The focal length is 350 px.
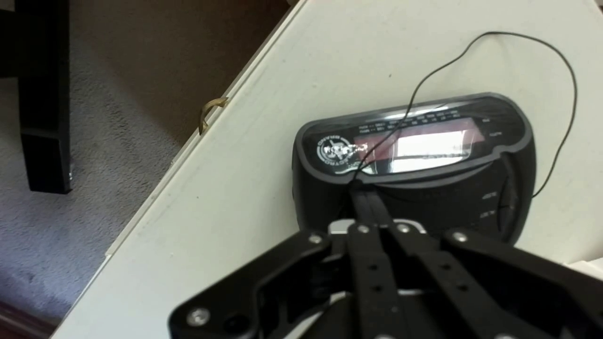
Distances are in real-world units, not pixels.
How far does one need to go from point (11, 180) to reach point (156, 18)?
0.52 m

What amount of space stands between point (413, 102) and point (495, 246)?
11.7cm

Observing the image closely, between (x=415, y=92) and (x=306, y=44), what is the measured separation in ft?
0.24

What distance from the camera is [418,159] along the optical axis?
0.596ft

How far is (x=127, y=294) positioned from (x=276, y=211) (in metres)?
0.11

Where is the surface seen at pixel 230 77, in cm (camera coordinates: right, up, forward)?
(-17.5, 22.5, 81.9)

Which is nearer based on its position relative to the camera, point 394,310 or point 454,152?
point 394,310

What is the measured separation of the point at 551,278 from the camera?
9.8cm

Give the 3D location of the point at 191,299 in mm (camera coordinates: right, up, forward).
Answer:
(-30, -34, 92)

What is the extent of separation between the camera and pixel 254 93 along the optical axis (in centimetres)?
19.3

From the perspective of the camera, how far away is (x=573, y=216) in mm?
265

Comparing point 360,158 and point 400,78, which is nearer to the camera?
point 360,158

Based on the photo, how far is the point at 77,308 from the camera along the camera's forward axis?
217 mm

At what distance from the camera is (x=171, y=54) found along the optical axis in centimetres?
78.3

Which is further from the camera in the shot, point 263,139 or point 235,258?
point 235,258

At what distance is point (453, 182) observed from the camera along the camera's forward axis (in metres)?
0.18

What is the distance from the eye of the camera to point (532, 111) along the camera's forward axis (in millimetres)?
228
